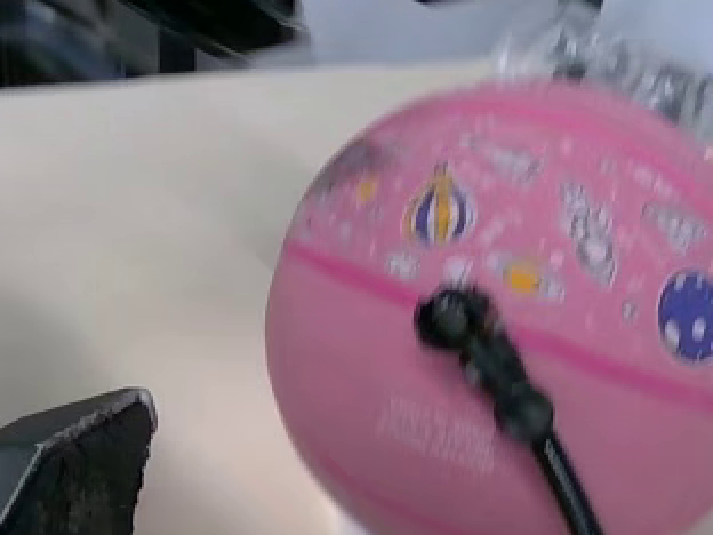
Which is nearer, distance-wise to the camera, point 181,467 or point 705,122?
point 181,467

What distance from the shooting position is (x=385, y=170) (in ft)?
0.922

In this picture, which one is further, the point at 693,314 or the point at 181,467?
the point at 181,467

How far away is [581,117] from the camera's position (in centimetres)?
28.1

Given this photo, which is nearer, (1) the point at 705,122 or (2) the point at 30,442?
(2) the point at 30,442

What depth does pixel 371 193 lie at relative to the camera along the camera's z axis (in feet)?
0.911

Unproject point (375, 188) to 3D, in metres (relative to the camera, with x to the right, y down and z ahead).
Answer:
(0.006, -0.024, 0.278)

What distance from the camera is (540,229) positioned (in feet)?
0.858

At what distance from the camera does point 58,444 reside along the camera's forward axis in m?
0.075

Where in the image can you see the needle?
(469,339)

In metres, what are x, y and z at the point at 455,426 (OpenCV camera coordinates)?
(0.028, 0.045, 0.251)

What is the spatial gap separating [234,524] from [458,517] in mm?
109

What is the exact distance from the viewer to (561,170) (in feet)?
0.883

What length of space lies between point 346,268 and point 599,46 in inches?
25.57

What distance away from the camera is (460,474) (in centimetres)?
25.4

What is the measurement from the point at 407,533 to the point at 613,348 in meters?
0.085

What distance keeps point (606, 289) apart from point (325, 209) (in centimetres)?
9.0

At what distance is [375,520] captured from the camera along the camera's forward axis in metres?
0.277
